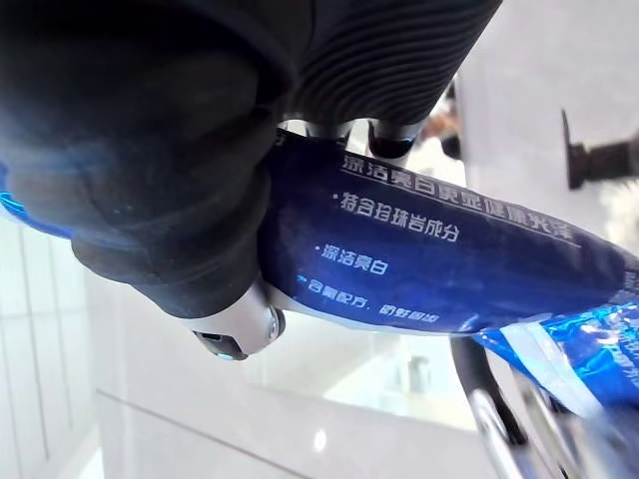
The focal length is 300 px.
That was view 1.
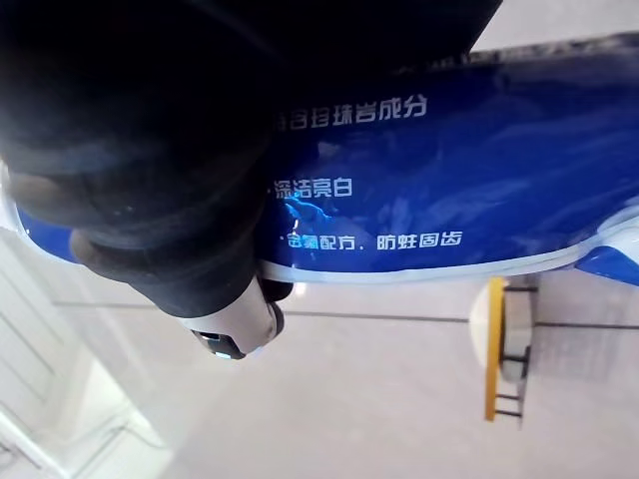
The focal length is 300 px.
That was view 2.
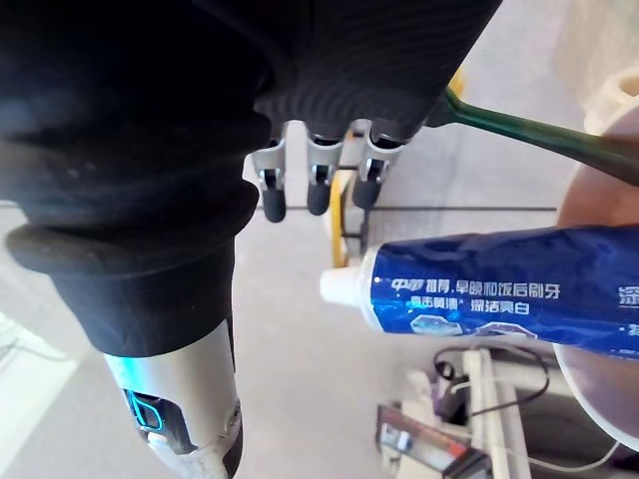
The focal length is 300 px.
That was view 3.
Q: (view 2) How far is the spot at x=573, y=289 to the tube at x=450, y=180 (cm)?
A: 52.3 cm
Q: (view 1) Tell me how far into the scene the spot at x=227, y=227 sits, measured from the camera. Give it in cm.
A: 6.2 cm
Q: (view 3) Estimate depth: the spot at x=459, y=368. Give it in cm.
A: 78.3 cm
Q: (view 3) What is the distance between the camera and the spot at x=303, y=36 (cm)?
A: 5.8 cm
